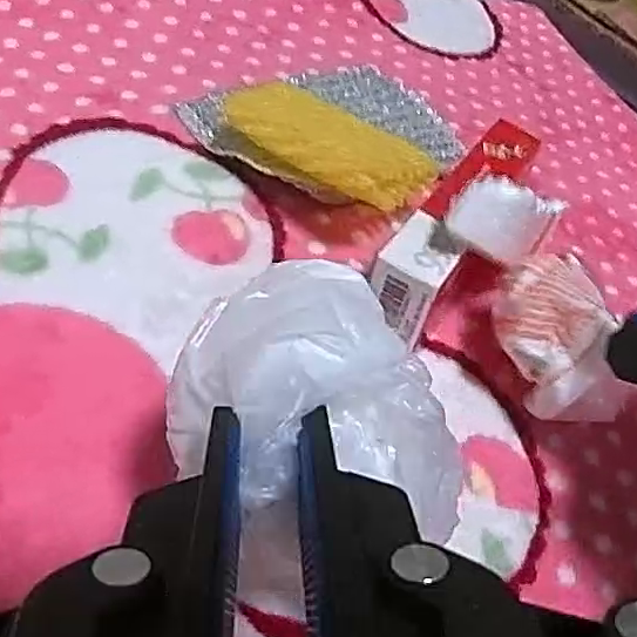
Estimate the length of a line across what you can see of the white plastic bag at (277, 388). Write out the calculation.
True span ≈ 5.2 cm
Edge pixels: (173, 375), (443, 409)
Span in the image = √((443 - 173)² + (409 - 375)²) = 272 px
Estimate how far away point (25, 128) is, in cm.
28.6
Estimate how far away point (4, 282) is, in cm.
23.0
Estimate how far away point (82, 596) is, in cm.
7.3
